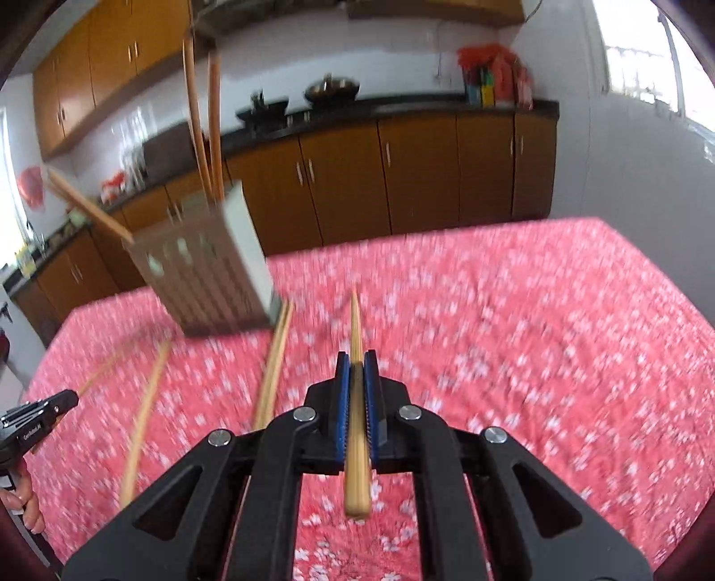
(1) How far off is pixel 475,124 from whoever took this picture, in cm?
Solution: Approx. 114.7 centimeters
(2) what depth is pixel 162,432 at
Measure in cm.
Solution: Approx. 18.5 centimeters
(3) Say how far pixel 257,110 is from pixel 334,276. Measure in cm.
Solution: Approx. 127.7 centimeters
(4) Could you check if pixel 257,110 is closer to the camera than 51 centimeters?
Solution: No
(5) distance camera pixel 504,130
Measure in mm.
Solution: Approx. 1164 millimeters
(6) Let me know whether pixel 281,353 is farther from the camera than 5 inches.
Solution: Yes
